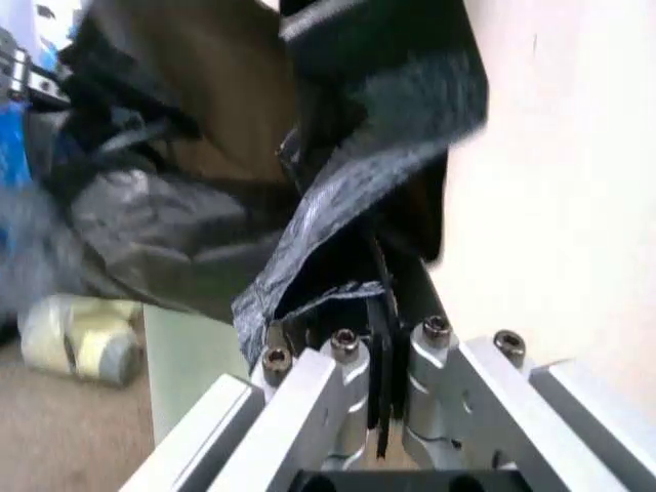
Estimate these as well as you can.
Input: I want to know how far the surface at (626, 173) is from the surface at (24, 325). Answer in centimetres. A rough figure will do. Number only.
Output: 85
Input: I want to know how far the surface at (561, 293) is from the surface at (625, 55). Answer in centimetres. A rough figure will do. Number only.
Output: 21
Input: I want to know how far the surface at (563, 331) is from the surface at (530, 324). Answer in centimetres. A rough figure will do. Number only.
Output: 4
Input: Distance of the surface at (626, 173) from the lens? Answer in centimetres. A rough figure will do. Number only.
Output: 38
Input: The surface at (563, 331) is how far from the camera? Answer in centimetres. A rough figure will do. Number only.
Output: 43
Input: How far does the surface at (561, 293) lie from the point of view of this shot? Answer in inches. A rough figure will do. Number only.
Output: 17
